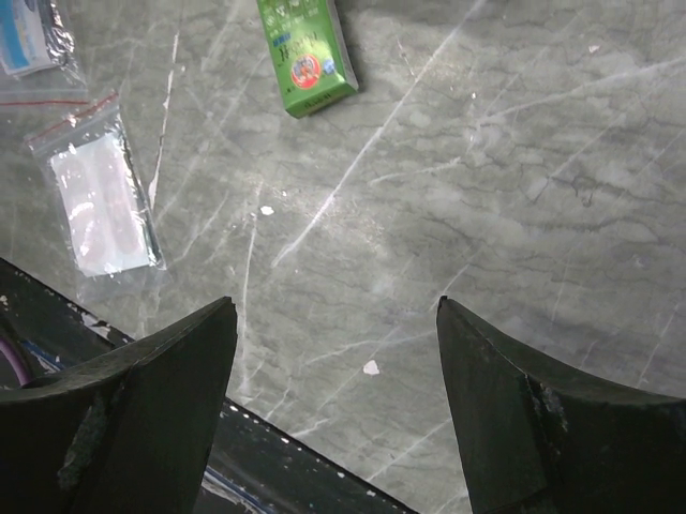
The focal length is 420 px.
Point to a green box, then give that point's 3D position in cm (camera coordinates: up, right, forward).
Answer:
(306, 54), at (9.3, -2.1, 19.3)

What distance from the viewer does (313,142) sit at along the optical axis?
220mm

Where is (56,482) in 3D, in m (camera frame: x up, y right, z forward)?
(-0.034, -0.044, 0.063)

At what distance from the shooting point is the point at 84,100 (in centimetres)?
27.8

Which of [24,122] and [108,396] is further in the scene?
[24,122]

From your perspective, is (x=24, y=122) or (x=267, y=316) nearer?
(x=267, y=316)

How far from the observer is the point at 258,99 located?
0.228m

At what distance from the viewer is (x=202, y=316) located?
12.2 cm

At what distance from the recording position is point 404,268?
0.706 ft

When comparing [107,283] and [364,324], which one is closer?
[364,324]

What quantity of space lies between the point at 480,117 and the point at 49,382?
17.9cm

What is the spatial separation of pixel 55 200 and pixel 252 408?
21.3 cm

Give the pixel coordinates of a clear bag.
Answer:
(102,198)

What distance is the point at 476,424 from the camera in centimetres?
10.2

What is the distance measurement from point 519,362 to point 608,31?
148mm

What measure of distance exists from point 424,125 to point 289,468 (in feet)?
0.741

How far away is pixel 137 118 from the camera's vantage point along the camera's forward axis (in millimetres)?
264

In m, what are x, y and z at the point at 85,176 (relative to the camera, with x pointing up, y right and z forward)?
(0.053, -0.180, 0.283)

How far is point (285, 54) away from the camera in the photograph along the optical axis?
7.78 inches
